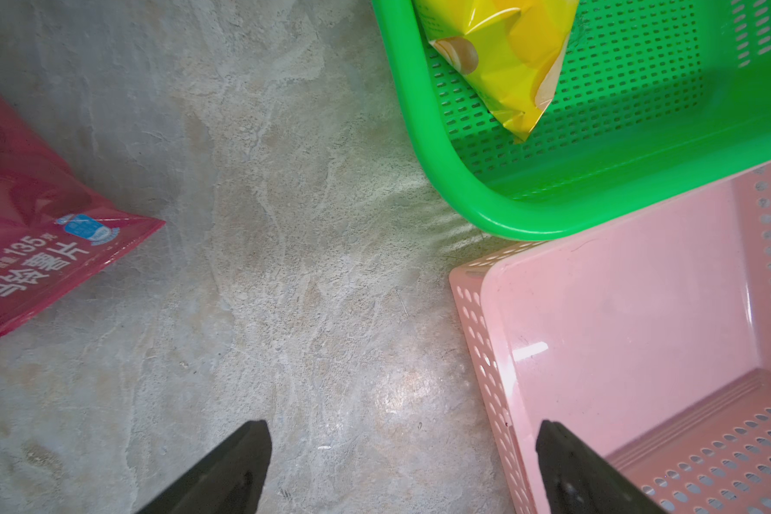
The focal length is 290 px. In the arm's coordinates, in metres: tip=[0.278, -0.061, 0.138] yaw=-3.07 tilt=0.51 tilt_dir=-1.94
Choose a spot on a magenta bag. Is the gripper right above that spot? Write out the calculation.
Magenta bag: at (65, 233)
Spot straight below the gripper: (367, 334)
Error right in the image ≈ -0.143 m
Error up in the image ≈ 0.064 m
Image right, in the arm's axes = (cos(yaw), sin(yaw)) = (cos(-3.07), sin(-3.07)) = (-0.997, -0.072)
Image up, in the arm's axes = (-sin(yaw), cos(yaw)) = (0.072, -0.997)
Move = error right · image right + error up · image up = -0.143 · (-0.997, -0.072) + 0.064 · (0.072, -0.997) = (0.147, -0.054) m
New position = tip + move = (0.278, -0.061) + (0.147, -0.054) = (0.425, -0.115) m
Distance to move = √(0.147² + (-0.054)²) = 0.157 m
Lined up (within 0.02 m)? 0.157 ≥ 0.02, so no
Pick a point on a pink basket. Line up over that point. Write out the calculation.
Pink basket: at (654, 337)
Spot straight below the gripper: (367, 334)
Error right in the image ≈ 0.269 m
Error up in the image ≈ -0.018 m
Image right, in the arm's axes = (cos(yaw), sin(yaw)) = (cos(-3.07), sin(-3.07)) = (-0.997, -0.072)
Image up, in the arm's axes = (-sin(yaw), cos(yaw)) = (0.072, -0.997)
Move = error right · image right + error up · image up = 0.269 · (-0.997, -0.072) + (-0.018) · (0.072, -0.997) = (-0.269, -0.001) m
New position = tip + move = (0.278, -0.061) + (-0.269, -0.001) = (0.009, -0.062) m
Distance to move = √((-0.269)² + (-0.001)²) = 0.269 m
Lined up before the move (within 0.02 m)? 0.269 ≥ 0.02, so no
